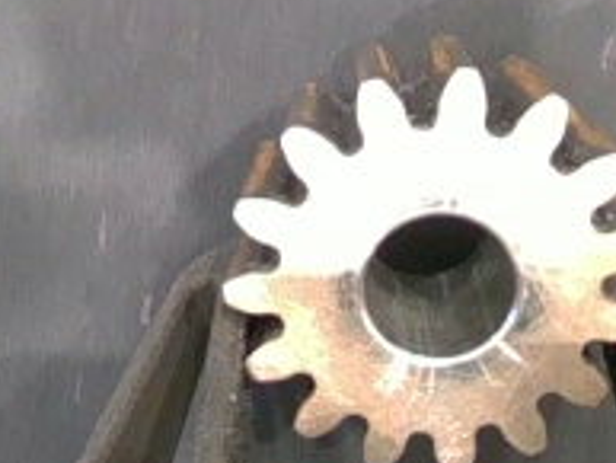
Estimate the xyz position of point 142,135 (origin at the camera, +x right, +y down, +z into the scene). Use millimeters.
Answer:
(-21, -12, 131)

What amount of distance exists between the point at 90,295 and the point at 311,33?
0.144 feet

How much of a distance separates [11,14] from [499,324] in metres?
0.07

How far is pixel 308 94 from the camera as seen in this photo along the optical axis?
12.7 centimetres

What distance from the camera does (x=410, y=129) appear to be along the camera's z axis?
0.322 ft

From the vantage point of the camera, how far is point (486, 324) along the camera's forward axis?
0.353 ft

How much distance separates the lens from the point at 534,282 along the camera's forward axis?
0.10 metres

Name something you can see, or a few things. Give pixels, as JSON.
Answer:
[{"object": "larger gear", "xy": [435, 269]}]

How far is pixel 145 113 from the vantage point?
131 mm

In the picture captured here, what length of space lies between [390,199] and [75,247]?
0.05 meters

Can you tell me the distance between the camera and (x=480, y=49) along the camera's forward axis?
0.13 metres

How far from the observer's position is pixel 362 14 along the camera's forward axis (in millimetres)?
127

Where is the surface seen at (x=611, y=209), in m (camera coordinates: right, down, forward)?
(0.035, -0.002, 0.118)

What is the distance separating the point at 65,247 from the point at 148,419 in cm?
4.8

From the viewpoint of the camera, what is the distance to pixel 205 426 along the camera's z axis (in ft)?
0.30
